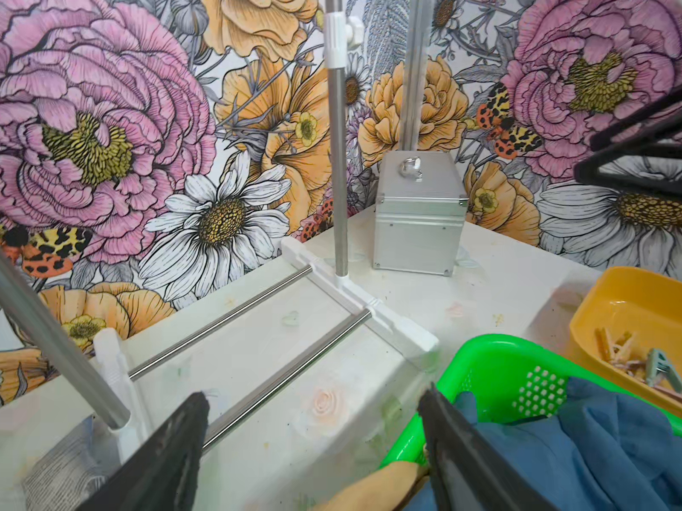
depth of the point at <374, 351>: 47.4 cm
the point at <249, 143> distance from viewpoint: 53.1 cm
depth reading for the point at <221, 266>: 59.5 cm
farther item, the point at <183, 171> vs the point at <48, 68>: the point at <183, 171>
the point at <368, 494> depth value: 23.8 cm
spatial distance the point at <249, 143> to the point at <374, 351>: 41.8 cm
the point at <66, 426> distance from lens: 37.9 cm
